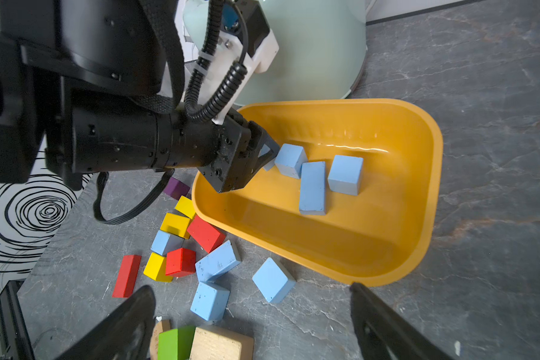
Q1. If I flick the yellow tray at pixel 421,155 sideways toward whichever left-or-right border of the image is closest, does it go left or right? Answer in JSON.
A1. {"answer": "right"}

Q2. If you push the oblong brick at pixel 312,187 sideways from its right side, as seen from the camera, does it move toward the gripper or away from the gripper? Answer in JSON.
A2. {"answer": "toward the gripper"}

